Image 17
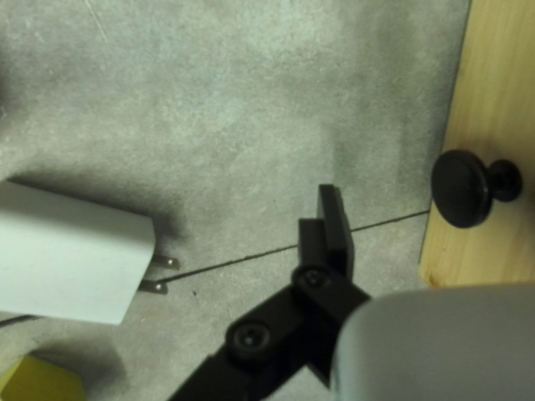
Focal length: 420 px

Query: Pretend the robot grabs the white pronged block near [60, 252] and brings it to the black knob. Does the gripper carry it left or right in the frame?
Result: right
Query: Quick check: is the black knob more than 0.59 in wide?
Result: Yes.
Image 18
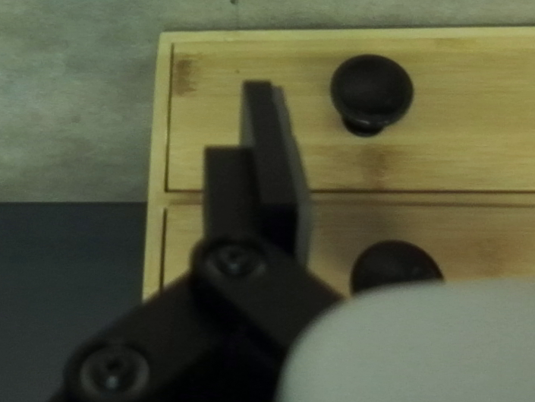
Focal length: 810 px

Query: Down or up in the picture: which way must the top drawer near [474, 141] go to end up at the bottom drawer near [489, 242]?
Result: down
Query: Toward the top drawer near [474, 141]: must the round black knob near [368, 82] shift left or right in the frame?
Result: right
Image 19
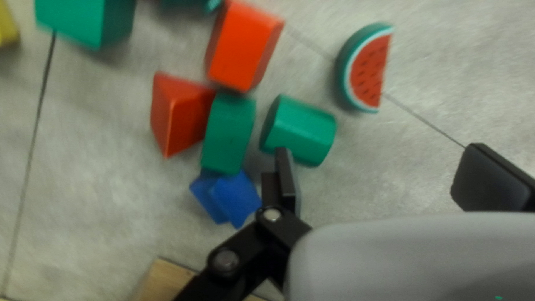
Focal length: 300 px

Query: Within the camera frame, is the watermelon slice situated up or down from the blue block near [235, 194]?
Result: up
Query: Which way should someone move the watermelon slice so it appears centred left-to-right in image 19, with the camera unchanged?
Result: left
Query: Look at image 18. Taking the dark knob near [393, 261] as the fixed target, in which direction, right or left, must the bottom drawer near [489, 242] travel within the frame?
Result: left
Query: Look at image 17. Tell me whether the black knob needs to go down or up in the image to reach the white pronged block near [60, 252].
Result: down
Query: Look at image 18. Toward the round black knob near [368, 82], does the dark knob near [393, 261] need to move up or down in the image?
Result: up
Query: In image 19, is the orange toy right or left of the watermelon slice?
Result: left
